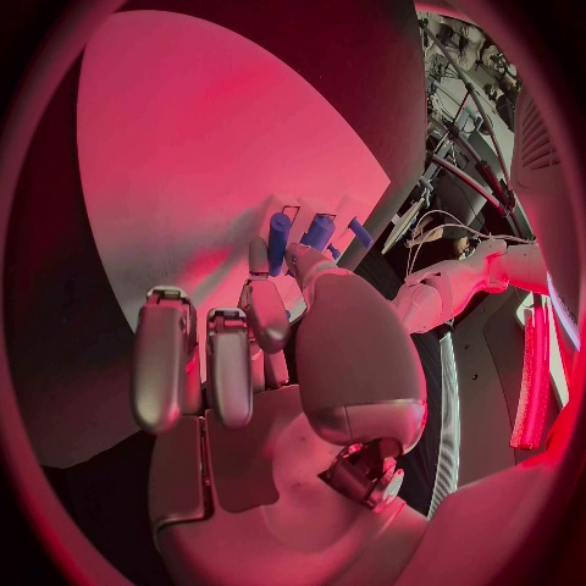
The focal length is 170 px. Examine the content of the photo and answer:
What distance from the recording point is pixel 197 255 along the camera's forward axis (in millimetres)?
102

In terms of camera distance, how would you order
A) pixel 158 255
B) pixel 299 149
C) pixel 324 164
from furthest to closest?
pixel 324 164
pixel 299 149
pixel 158 255

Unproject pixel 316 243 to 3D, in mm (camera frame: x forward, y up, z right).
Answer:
(147, 36, 26)

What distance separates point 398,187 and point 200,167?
46.3 cm

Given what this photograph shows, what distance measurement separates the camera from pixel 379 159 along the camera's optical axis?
183 mm

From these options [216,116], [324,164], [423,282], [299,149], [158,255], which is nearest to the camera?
[216,116]

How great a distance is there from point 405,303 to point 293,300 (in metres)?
0.24

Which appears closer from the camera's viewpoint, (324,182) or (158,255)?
(158,255)

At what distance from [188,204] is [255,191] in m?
0.04

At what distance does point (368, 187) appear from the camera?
21.5 cm

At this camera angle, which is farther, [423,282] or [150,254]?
[423,282]

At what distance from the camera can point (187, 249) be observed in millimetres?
93

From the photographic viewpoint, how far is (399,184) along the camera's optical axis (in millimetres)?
338

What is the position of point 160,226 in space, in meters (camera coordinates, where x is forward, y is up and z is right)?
(0.070, 0.029, -0.069)

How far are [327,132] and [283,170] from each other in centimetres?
4.6

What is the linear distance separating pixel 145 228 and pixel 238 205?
2.30 inches

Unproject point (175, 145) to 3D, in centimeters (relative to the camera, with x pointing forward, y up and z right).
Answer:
(5.2, 5.3, -5.1)

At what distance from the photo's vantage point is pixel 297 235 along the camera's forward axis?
145 mm

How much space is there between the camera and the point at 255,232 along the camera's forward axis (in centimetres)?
12.9

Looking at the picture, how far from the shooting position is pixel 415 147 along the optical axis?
0.24 meters

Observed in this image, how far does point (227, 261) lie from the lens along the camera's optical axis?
12.9 cm

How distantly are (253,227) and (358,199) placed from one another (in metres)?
0.18

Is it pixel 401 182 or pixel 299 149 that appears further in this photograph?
pixel 401 182
